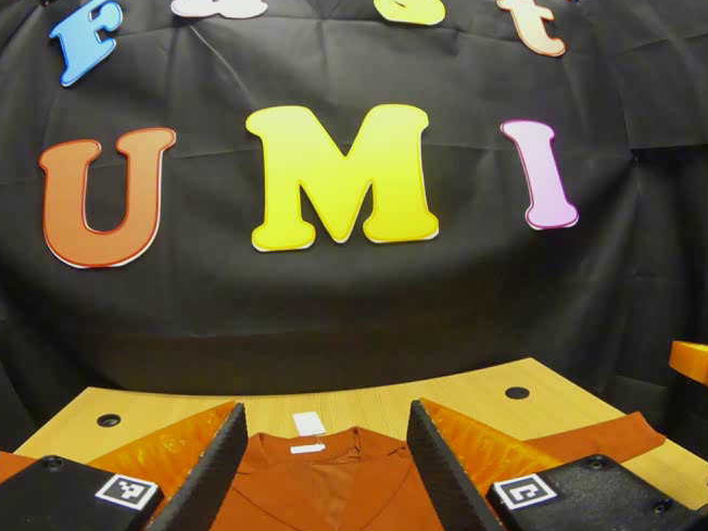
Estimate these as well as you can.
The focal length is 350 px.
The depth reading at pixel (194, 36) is 54 centimeters.
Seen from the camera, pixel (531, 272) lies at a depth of 73 centimeters.
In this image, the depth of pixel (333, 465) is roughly 45 centimeters.
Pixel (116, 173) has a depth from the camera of 54 centimeters.
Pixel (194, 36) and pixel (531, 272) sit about 97 centimeters from each other.
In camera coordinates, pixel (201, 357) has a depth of 63 centimeters.
